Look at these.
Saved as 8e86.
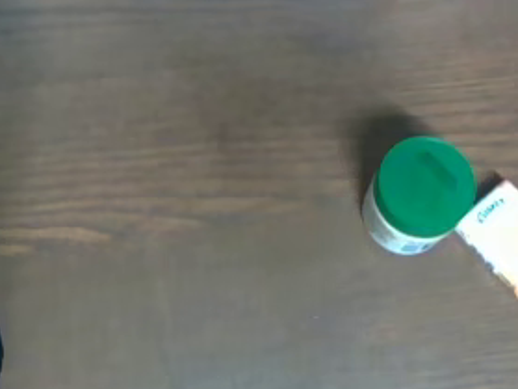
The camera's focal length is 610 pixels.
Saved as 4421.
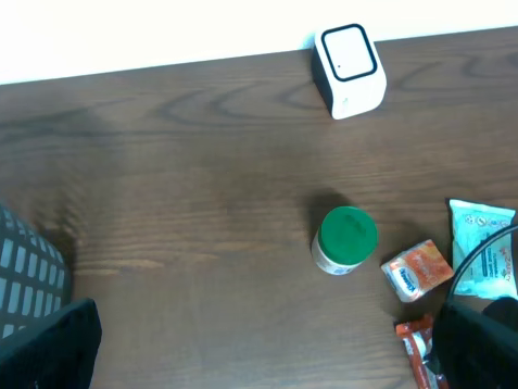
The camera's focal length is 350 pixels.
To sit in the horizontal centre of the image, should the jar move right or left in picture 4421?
Left.
